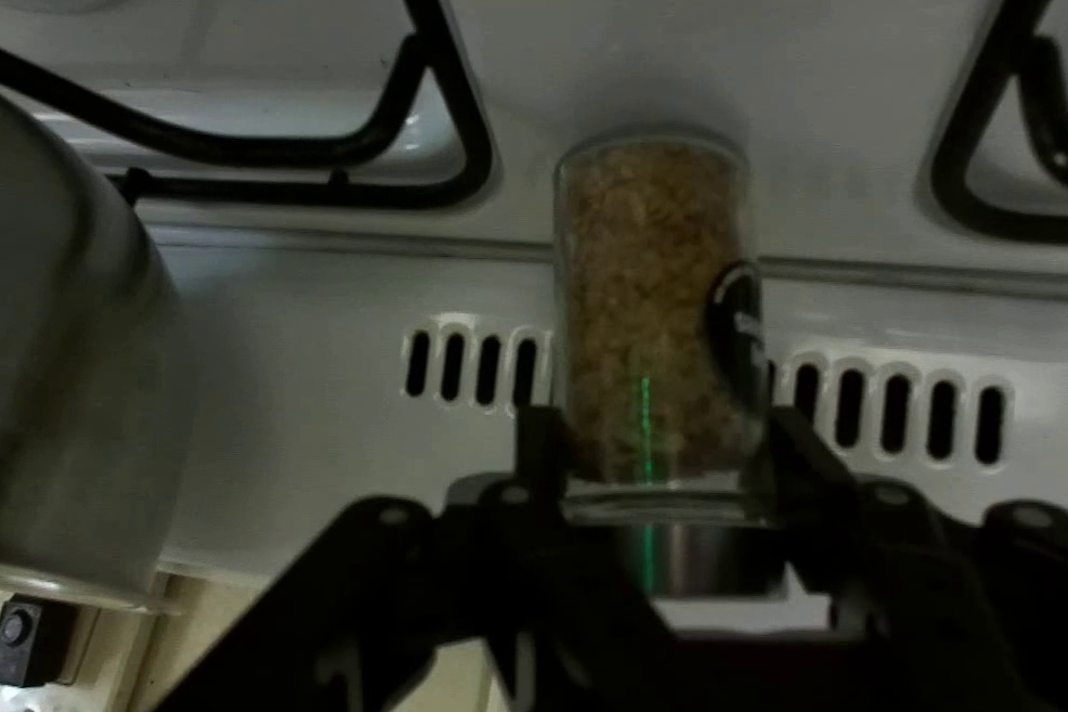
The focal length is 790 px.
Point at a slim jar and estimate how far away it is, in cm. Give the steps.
Location: (662, 360)
Endpoints: (659, 127), (662, 517)
Apparent span = sqrt((662 - 659)^2 + (517 - 127)^2) = 390 px
Physical span: about 8.1 cm
Depth = focal length * physical span / apparent span = 790 * 8.1 / 390 = 16.4 cm
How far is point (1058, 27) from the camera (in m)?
0.139
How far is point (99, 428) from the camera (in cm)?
15.0
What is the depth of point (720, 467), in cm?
14.9
